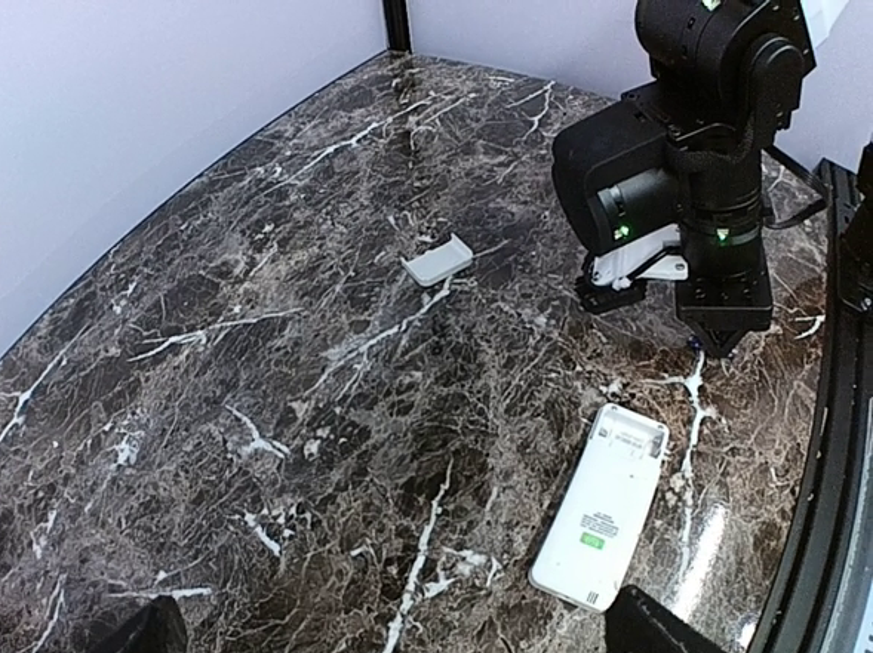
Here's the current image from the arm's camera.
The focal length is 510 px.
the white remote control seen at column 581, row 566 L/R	right
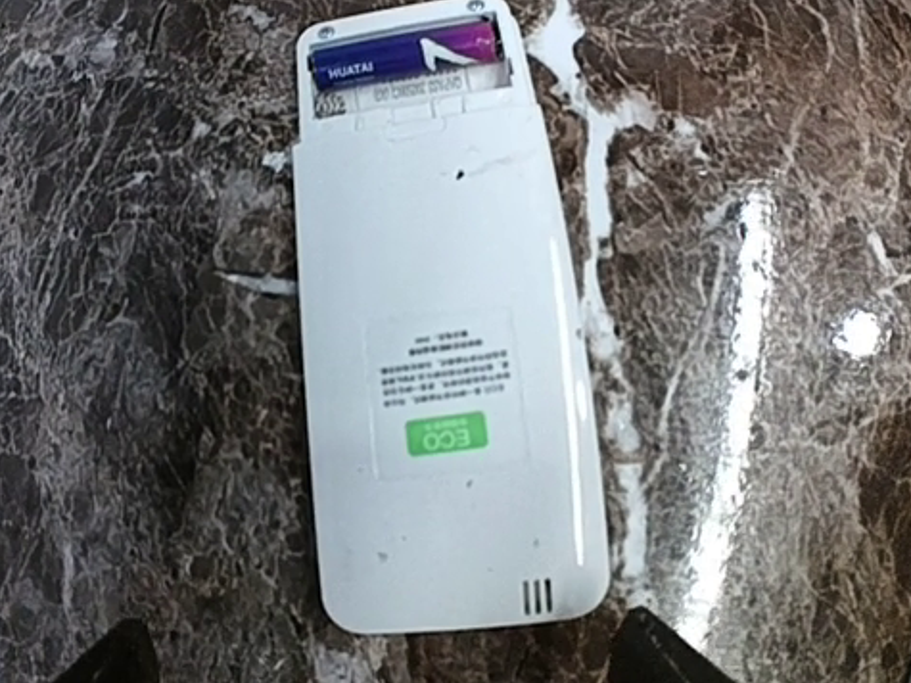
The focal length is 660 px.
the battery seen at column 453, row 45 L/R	right
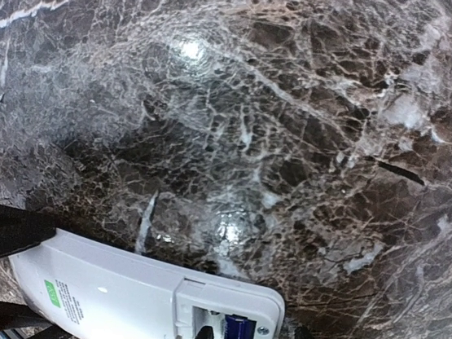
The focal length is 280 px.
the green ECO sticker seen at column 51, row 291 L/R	left
